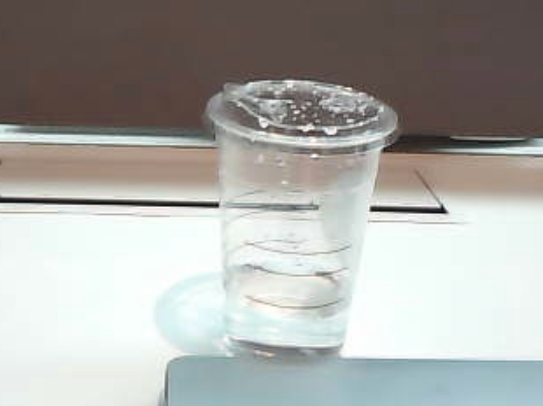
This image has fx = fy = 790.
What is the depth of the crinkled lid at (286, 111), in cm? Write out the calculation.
True size ≈ 9.2 cm
Edges: (207, 105), (396, 121)
Apparent size = √((396 - 207)² + (121 - 105)²) = 190 px
Distance = focal length × true size / apparent size = 790 × 9.2 / 190 = 38.3 cm
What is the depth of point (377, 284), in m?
0.52
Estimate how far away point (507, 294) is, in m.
0.51
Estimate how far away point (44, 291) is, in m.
0.50
